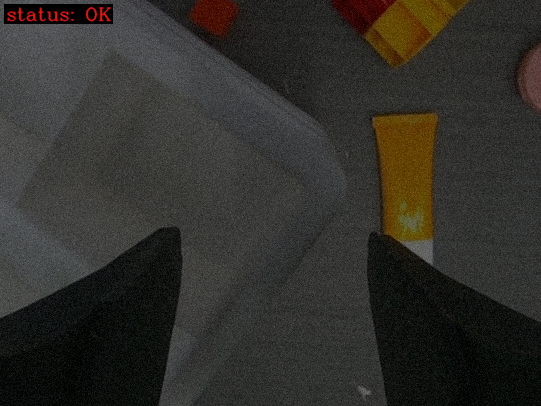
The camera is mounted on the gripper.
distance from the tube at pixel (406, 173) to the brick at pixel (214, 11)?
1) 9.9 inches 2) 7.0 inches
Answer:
2)
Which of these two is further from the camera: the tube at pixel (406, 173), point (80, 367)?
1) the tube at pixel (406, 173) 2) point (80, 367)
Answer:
1)
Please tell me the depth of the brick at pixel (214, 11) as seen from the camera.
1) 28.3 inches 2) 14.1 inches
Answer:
2)
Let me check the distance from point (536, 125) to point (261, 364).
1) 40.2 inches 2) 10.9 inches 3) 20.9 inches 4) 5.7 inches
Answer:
2)
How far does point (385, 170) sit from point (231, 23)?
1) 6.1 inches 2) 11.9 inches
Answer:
1)
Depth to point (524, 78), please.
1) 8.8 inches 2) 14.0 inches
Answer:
2)
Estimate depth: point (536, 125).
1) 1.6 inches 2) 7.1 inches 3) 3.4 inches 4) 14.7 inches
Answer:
4)
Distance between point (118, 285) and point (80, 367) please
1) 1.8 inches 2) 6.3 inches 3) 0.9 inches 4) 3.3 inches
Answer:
3)
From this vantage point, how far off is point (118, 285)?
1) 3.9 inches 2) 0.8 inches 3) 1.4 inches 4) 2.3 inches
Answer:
1)
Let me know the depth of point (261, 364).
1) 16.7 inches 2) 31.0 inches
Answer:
1)
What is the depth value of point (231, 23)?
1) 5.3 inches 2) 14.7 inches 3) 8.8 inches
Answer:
2)
